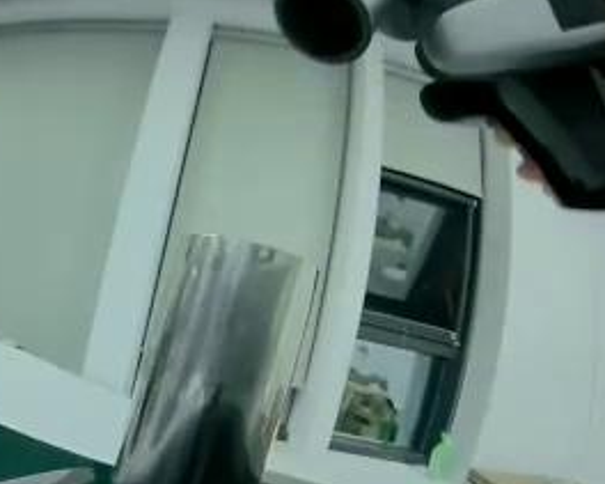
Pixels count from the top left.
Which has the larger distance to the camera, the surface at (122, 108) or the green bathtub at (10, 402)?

The surface at (122, 108).

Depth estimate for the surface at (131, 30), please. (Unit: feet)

5.8 ft.

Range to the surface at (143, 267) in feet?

4.4 ft.

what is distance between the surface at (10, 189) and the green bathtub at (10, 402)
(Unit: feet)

3.8 ft.

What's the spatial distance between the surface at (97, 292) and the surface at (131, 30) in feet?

5.1 ft.

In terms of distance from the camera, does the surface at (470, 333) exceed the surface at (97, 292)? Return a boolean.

True

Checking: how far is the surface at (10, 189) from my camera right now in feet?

4.5 ft.

